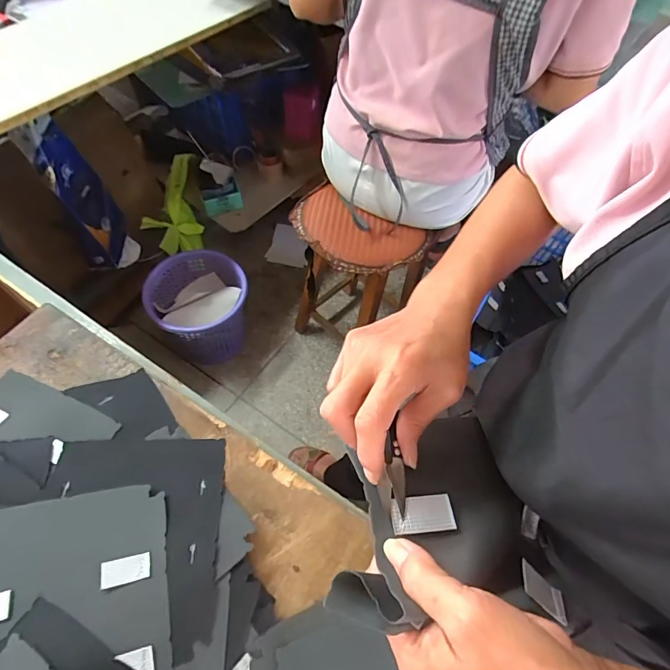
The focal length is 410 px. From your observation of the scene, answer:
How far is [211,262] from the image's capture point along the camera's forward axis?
51.21 inches

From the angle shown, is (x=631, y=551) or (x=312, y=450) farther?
(x=312, y=450)

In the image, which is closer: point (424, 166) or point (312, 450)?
point (424, 166)

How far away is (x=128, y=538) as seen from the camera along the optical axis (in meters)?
0.366

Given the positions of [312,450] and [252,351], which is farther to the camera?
[252,351]

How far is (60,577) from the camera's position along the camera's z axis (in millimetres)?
344

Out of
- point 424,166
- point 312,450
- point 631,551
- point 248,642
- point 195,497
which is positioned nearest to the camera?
point 631,551

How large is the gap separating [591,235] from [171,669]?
0.445m

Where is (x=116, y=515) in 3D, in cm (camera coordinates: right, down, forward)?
(-20.5, 16.9, 38.3)

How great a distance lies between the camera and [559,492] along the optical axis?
201mm

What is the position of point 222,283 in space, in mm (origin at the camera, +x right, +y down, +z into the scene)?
(-375, -173, 1365)

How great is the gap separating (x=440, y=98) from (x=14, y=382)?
2.318ft

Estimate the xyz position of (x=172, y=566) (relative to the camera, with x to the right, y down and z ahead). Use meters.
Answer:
(-0.142, 0.202, 0.356)

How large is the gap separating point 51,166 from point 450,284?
3.752 ft

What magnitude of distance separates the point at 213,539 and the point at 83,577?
4.17 inches

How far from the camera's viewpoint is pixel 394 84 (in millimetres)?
668

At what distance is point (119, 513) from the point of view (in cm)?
38.5

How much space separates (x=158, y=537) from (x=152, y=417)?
5.39 inches

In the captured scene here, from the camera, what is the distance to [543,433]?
238mm

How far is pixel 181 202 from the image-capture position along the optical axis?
159.4cm

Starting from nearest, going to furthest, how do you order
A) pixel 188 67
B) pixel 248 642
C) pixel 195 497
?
1. pixel 248 642
2. pixel 195 497
3. pixel 188 67

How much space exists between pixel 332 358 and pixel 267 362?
22.8 cm

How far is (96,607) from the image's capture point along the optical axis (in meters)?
0.332
